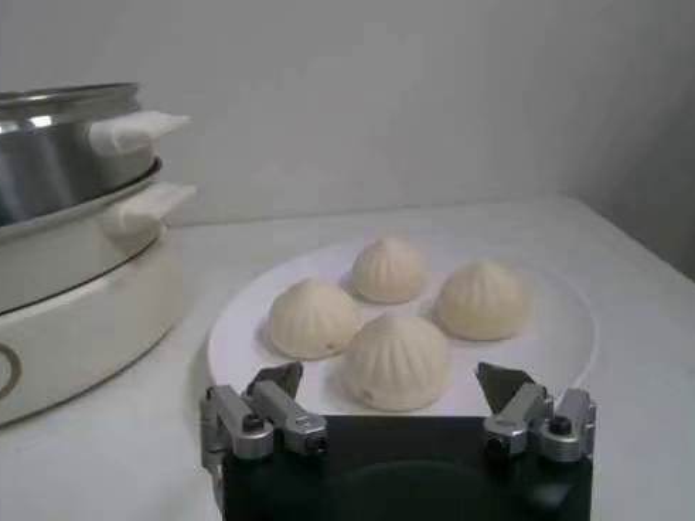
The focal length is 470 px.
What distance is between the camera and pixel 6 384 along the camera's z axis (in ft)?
1.113

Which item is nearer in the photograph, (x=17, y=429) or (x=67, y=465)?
(x=67, y=465)

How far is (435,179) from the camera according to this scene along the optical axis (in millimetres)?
701

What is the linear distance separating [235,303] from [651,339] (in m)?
0.360

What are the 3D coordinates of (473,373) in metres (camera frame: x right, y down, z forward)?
(0.094, 0.083, 0.343)

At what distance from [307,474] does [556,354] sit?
27.3 cm

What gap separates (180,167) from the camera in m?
0.707

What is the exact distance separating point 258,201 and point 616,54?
54.5 cm

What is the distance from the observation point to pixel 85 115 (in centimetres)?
33.9

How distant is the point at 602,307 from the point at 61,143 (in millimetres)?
455

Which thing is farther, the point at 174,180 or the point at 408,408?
the point at 174,180

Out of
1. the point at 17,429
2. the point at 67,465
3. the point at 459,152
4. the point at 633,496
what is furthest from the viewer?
the point at 459,152

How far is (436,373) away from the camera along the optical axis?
308 mm

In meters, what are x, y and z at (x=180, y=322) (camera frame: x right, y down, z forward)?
(-0.164, 0.061, 0.468)

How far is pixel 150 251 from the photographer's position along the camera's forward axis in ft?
1.355

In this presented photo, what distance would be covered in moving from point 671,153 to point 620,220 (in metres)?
0.118

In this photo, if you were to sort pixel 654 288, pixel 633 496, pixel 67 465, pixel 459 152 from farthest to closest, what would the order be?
1. pixel 459 152
2. pixel 654 288
3. pixel 67 465
4. pixel 633 496

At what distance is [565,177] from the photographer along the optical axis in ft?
2.278

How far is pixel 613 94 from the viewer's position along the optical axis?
2.099 feet

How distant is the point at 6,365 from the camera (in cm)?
33.5

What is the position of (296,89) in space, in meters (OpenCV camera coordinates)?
(-0.070, -0.236, 0.655)

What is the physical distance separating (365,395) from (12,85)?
2.271ft

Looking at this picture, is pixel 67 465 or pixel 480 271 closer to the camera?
pixel 67 465
